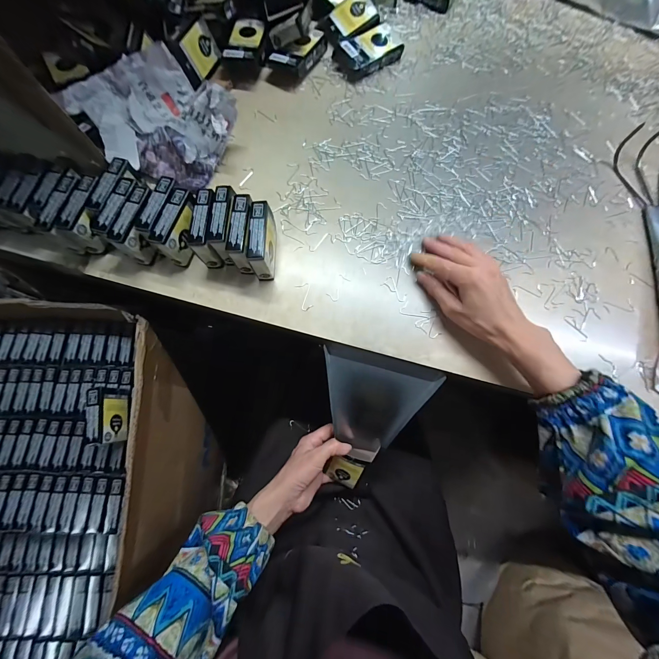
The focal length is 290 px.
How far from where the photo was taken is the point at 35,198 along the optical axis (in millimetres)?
331

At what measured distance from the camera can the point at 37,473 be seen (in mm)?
405

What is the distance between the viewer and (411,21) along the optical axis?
48.7 centimetres

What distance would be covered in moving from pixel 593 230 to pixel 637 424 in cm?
27.9

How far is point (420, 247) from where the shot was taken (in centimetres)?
37.9

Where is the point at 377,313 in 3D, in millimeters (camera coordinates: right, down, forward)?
(58, -19, 357)

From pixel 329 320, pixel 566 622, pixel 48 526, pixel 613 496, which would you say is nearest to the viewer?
pixel 613 496

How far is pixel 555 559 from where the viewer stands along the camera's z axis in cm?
72.3

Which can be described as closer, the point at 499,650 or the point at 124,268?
the point at 124,268

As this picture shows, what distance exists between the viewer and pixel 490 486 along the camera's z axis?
932 mm

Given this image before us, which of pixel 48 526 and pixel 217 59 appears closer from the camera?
pixel 48 526

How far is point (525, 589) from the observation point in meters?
0.752

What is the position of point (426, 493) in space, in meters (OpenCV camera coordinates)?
(0.158, 0.266, 0.476)

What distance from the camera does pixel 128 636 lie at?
26.4 centimetres

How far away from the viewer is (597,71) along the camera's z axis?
0.459m

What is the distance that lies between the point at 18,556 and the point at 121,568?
0.788 feet

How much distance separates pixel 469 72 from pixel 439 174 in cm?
20.4

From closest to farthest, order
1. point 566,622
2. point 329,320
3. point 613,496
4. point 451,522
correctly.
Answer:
1. point 613,496
2. point 329,320
3. point 566,622
4. point 451,522

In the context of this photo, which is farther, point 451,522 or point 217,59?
point 451,522

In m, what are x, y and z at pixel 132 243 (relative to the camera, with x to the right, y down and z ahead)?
(-0.223, -0.097, 0.330)

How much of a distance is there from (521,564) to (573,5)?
1235 mm

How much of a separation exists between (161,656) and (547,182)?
0.687 meters

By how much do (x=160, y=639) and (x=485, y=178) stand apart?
63.3 centimetres
